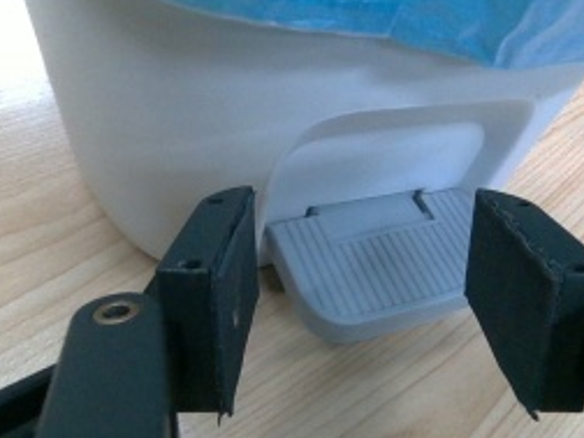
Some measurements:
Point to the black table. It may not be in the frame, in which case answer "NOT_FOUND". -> NOT_FOUND
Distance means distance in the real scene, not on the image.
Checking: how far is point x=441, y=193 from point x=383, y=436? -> approx. 7.8 cm
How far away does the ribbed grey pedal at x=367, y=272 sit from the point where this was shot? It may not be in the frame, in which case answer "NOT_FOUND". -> approx. 13.8 cm
